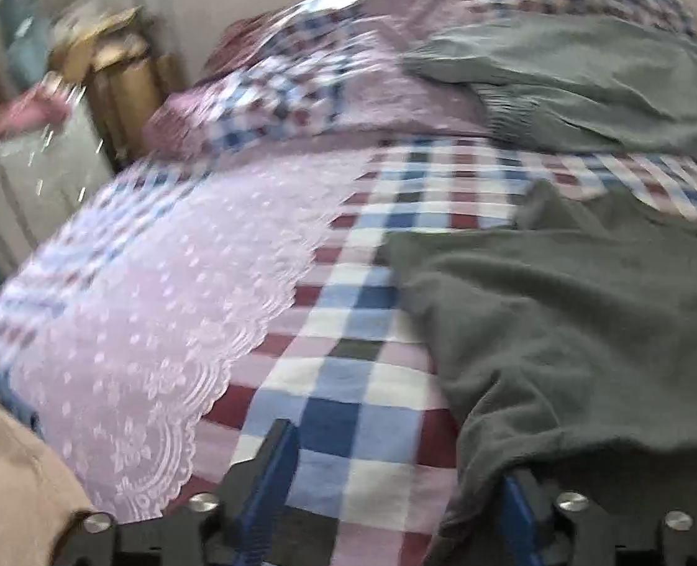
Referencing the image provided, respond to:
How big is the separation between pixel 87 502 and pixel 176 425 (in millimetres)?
59

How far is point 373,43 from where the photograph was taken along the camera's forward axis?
56.9 cm

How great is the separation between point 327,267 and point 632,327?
0.194 metres

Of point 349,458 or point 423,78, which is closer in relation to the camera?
point 349,458

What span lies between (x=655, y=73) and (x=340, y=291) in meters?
0.645

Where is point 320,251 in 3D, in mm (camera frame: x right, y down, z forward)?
(-21, -23, 285)

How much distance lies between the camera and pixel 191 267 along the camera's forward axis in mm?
303

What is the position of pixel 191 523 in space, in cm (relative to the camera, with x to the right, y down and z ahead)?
(-3.5, 4.9, 6.5)

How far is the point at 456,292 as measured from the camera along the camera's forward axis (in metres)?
0.186

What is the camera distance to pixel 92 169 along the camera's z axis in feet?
3.075

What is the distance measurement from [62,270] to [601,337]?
0.536 meters

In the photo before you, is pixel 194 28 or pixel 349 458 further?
pixel 194 28

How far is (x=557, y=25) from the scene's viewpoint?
1.571ft

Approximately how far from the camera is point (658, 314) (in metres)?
0.147

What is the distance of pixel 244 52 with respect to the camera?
765 millimetres

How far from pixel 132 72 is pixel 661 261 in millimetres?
1361

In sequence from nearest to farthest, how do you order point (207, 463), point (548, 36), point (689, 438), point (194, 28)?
point (689, 438), point (207, 463), point (548, 36), point (194, 28)

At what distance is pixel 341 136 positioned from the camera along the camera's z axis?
1.573 feet

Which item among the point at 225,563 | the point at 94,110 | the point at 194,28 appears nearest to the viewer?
the point at 225,563

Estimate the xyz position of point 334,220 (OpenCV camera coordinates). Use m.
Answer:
(-0.012, -0.053, 0.322)

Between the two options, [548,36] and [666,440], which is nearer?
[666,440]

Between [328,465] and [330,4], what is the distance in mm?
827

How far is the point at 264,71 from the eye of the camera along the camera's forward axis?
22.85 inches
